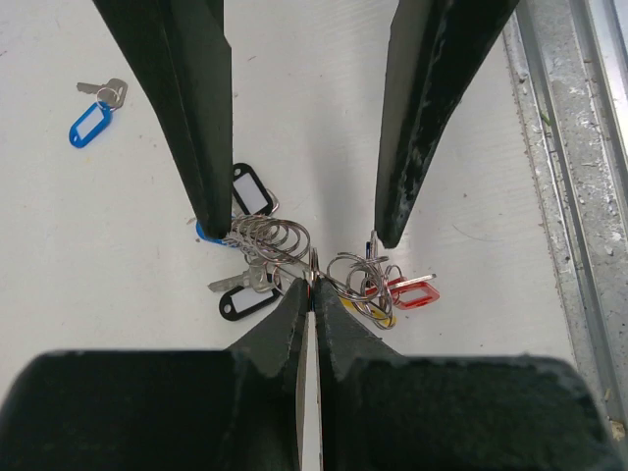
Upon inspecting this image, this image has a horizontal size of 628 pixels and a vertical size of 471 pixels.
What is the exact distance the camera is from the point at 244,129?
284 millimetres

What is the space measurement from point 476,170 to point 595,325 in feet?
0.369

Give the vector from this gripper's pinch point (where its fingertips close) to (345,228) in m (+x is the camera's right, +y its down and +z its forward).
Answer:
(0.021, -0.026, 0.110)

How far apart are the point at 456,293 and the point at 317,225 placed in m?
0.100

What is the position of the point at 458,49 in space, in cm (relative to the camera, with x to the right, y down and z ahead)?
(2.7, -3.5, 7.0)

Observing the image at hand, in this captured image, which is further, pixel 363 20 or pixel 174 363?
pixel 363 20

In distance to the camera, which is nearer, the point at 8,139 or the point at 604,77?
the point at 604,77

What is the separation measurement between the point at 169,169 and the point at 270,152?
0.280 ft

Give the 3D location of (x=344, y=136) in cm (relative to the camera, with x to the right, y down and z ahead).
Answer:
(2.1, -7.0, 26.3)

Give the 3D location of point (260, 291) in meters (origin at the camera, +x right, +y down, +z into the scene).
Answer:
(-0.038, 0.037, 0.272)

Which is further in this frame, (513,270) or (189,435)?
(513,270)

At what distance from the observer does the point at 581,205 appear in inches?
8.86

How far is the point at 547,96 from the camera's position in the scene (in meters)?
0.233

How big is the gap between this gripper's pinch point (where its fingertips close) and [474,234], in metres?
0.134

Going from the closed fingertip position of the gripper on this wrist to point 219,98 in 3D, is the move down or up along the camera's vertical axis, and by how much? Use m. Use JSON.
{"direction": "up", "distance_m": 0.055}

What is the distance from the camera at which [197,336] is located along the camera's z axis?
28.6cm

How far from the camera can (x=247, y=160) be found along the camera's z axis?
282mm

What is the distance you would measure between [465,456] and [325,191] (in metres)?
0.241

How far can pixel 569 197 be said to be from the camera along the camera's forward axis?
22.7cm

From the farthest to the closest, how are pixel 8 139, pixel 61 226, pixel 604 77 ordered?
pixel 8 139 → pixel 61 226 → pixel 604 77

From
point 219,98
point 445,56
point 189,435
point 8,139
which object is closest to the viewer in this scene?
point 189,435

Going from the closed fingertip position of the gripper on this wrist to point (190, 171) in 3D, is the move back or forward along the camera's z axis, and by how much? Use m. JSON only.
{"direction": "back", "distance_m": 0.057}

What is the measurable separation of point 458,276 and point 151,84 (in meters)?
0.209

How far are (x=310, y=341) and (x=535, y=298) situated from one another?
185mm

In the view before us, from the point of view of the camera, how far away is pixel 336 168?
264mm

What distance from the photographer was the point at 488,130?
0.782 feet

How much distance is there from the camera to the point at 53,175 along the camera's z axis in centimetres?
33.3
